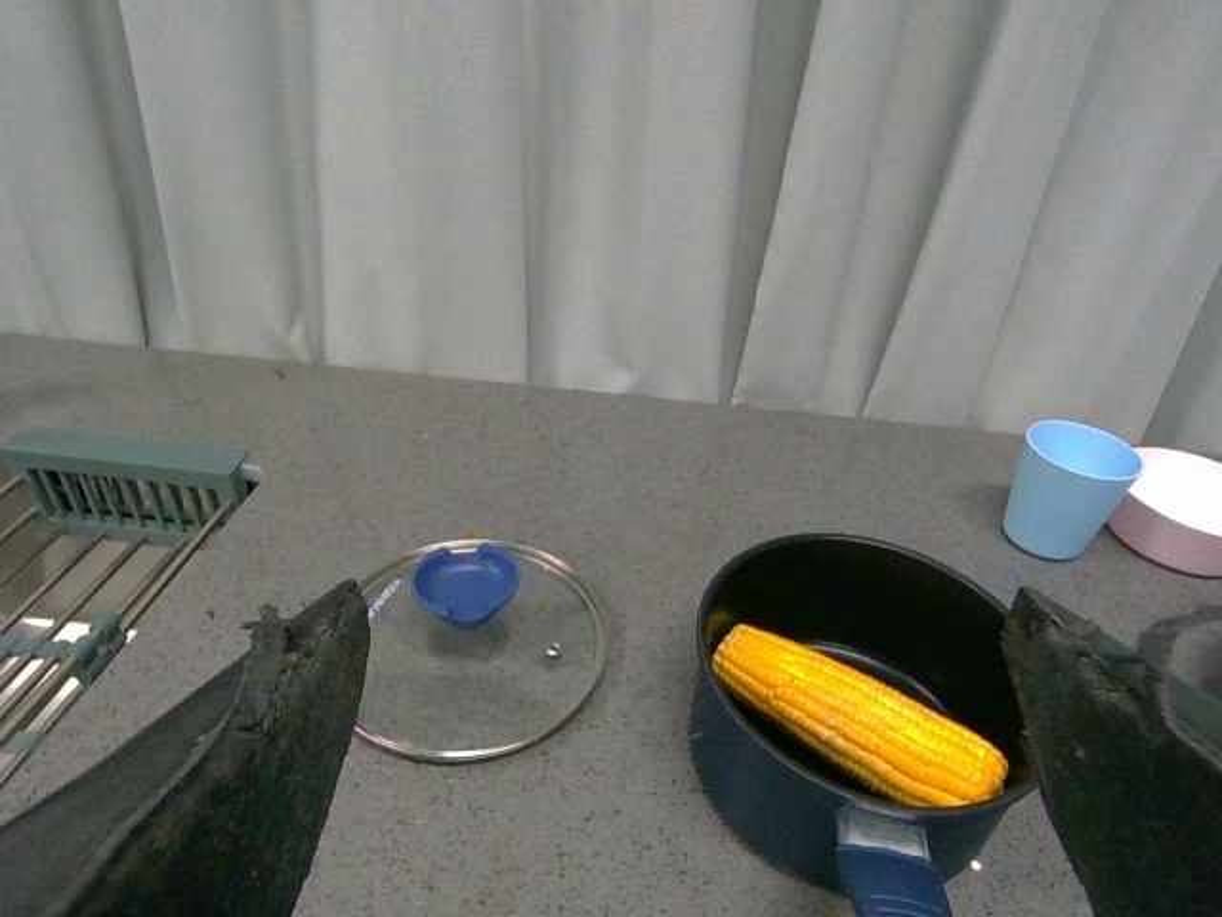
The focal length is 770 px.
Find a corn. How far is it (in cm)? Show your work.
Location: (913, 755)
Edge pixels: (834, 763), (878, 682)
Size in the image = √((878 − 834)² + (763 − 682)²) = 92 px
Real size ≈ 4.4 cm
Depth = focal length × real size ÷ size in the image = 770 × 4.4 ÷ 92 = 36.8 cm
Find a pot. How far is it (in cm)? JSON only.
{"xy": [881, 606], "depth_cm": 44.1}
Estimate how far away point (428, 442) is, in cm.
65.1
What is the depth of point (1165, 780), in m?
0.073
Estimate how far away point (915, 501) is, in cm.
62.3
